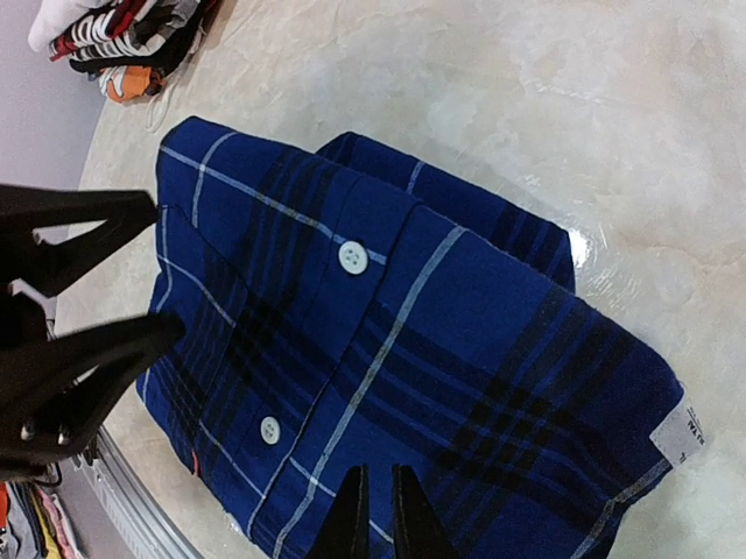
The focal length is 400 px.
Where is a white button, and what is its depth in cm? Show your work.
Pixel: (353, 255)
Edges: (353, 241), (353, 274)
Apparent size = 274 − 241 = 33 px
True size ≈ 1.2 cm
Depth = focal length × true size / apparent size = 400 × 1.2 / 33 = 14.5 cm
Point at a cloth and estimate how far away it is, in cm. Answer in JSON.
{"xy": [99, 26], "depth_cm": 24.2}
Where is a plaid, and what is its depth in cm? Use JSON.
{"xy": [447, 361], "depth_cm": 13.0}
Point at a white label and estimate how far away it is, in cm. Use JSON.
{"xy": [677, 437], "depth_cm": 8.9}
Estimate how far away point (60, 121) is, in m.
0.470
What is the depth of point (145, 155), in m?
0.367
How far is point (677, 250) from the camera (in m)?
0.130
